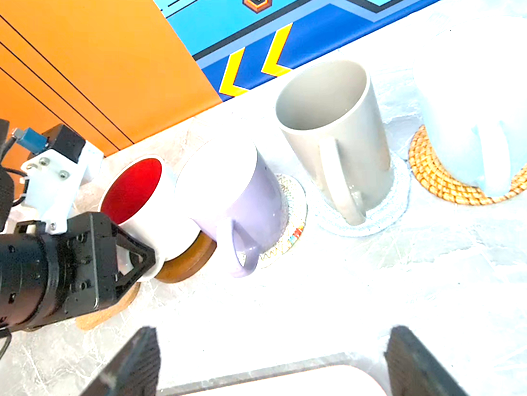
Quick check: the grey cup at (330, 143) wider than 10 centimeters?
Nope.
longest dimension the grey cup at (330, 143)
13.3 centimeters.
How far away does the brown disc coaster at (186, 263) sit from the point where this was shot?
The brown disc coaster at (186, 263) sits about 35.9 centimeters away.
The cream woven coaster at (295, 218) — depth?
Roughly 33.9 centimeters.
